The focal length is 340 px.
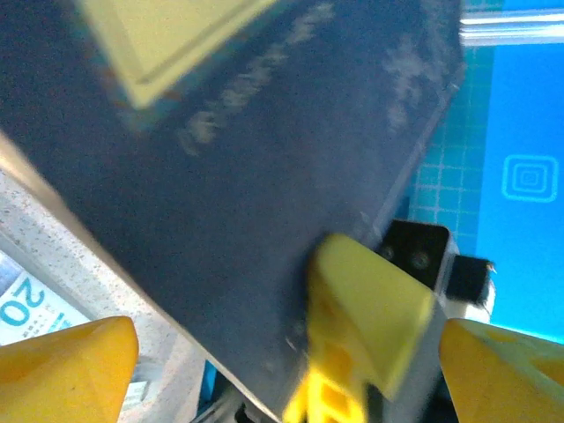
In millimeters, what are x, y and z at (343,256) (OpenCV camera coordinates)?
(16, 12, 91)

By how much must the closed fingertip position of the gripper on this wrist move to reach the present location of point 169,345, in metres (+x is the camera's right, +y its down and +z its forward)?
(-0.154, 0.149, 0.371)

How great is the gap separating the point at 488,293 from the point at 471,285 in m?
0.015

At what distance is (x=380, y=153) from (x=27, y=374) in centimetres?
10.8

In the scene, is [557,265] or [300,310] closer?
[300,310]

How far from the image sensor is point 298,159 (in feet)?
0.268

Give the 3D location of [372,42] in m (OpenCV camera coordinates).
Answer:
(0.027, -0.049, 0.100)

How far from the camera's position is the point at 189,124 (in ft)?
0.200

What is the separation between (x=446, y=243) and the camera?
0.168 m

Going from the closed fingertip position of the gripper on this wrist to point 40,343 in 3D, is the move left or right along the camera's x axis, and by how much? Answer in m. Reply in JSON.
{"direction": "left", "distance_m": 0.054}

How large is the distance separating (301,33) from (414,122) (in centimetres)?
6.8

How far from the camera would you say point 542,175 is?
53.9cm

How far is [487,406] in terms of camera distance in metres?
0.072

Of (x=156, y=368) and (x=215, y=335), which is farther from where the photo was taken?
(x=156, y=368)

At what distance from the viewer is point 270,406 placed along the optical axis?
88 mm

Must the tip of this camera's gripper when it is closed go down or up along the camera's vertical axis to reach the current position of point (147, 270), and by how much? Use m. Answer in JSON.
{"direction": "up", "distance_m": 0.024}

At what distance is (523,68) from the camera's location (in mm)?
584

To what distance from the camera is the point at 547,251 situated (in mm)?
513

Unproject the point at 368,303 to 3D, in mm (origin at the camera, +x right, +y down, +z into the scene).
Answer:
(22, 23, 86)

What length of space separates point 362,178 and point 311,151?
0.085 feet

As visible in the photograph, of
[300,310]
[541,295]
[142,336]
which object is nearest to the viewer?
[300,310]

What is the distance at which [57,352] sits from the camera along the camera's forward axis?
0.229 feet

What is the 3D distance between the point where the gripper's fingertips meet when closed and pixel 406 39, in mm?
104

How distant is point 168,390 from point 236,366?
1.570 ft

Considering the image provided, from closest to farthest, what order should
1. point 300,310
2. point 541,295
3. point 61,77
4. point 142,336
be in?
1. point 61,77
2. point 300,310
3. point 142,336
4. point 541,295

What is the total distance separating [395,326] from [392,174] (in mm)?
54
